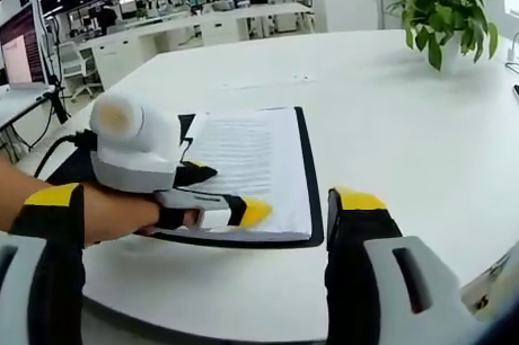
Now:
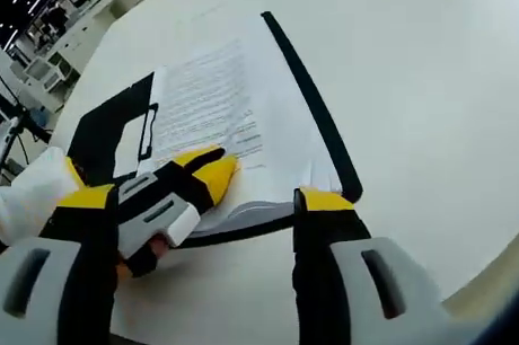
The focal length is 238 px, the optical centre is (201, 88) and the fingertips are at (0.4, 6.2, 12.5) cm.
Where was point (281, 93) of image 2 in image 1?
[291, 168]
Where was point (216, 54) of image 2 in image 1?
[250, 122]
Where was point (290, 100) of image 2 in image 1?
[296, 173]
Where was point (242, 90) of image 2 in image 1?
[263, 155]
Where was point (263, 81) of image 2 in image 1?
[280, 155]
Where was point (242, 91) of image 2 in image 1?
[263, 155]
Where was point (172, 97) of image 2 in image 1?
[205, 138]
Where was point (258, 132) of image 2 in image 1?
[269, 184]
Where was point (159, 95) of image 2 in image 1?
[195, 133]
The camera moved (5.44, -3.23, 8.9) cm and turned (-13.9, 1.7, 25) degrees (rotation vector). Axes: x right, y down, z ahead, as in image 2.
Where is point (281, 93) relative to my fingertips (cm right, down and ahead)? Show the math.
Match in image 1: (291, 168)
Lens distortion: too large to triangulate
Depth by eye ≈ 23.5 cm
Right of the camera ≈ 8.2 cm
Down from the camera ≈ 0.4 cm
Offset = (right, down, depth) - fingertips = (8.2, 0.4, 23.5) - (0.4, 6.2, 12.5) = (7.8, -5.8, 11.0) cm
Between the fingers? no
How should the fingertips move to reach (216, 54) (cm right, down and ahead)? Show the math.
Match in image 1: (250, 122)
Lens distortion: too large to triangulate
Depth by eye ≈ 35.8 cm
Right of the camera = (x - centre x) * depth / focal length = (216 - 201) * 35.8 / 238 = 2.3 cm
Down from the camera = (y - centre y) * depth / focal length = (54 - 88) * 35.8 / 238 = -5.1 cm
Offset = (right, down, depth) - fingertips = (2.3, -5.1, 35.8) - (0.4, 6.2, 12.5) = (1.9, -11.3, 23.3) cm
Between the fingers? no
